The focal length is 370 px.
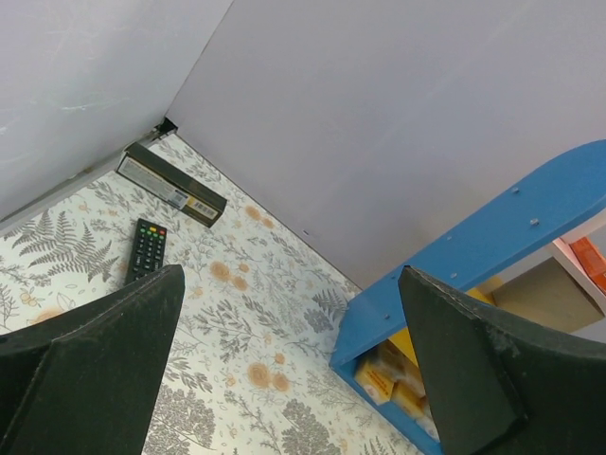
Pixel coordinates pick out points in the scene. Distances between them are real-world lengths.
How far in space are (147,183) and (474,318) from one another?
0.620m

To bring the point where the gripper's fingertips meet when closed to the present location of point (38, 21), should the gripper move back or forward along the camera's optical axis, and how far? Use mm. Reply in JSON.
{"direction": "forward", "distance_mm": 154}

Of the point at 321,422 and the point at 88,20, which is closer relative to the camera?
the point at 88,20

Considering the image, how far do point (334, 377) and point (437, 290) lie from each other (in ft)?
1.947

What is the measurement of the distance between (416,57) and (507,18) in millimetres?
147

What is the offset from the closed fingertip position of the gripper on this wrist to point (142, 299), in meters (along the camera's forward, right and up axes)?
(-0.038, -0.045, -0.002)

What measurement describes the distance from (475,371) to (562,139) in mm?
751

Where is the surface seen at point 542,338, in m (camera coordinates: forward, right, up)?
(0.077, 0.051, -0.023)

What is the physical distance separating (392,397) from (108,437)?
69.4 centimetres

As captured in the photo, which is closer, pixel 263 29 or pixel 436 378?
pixel 436 378

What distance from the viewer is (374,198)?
807mm

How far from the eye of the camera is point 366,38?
0.654 m

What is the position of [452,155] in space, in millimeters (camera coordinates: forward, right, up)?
(724, 306, 147)

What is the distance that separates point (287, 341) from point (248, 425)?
16.5 centimetres

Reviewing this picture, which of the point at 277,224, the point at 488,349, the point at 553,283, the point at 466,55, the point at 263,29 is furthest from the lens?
the point at 277,224

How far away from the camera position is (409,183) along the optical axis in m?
0.772

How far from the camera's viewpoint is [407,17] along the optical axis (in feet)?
2.050

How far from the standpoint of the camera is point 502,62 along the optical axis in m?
0.627

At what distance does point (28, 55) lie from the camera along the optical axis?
32.2 centimetres

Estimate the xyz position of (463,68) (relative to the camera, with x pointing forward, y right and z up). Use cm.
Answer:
(64.5, 29.4, 28.4)

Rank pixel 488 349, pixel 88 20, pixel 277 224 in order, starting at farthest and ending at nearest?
pixel 277 224 > pixel 88 20 > pixel 488 349

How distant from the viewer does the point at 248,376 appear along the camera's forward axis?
1.777 feet

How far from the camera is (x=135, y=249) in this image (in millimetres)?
526

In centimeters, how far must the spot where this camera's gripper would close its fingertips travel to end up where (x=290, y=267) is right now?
62.4

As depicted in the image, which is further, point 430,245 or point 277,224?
point 277,224

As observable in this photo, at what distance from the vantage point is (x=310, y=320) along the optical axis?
70.8 cm

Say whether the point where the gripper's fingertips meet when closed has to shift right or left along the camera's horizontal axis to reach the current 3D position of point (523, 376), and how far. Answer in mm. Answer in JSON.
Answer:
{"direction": "right", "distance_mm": 45}
